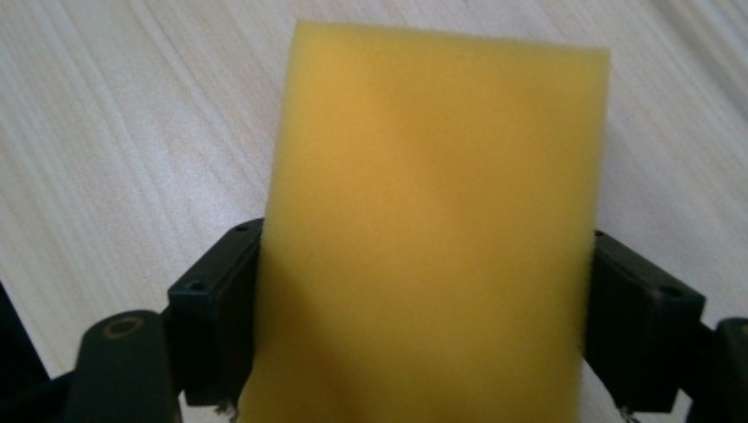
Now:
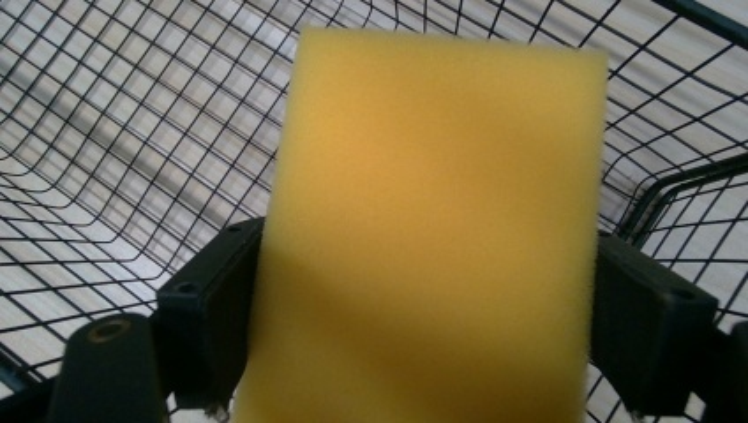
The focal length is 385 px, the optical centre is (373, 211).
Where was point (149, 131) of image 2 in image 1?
out of view
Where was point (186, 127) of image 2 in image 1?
out of view
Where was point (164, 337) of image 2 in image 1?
on the gripper
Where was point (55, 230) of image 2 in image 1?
out of view
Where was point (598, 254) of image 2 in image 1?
on the gripper
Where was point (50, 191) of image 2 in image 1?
out of view
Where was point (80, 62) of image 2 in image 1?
out of view
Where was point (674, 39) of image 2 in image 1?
out of view
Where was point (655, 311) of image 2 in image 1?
on the gripper
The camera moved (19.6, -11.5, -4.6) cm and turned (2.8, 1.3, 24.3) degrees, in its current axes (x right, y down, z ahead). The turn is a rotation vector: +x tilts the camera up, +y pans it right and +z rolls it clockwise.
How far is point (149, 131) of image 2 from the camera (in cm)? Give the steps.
Same point in image 1: out of view, so can't triangulate
Estimated depth ≈ 16.9 cm
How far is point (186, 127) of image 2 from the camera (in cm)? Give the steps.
Same point in image 1: out of view, so can't triangulate
Estimated depth ≈ 16.7 cm
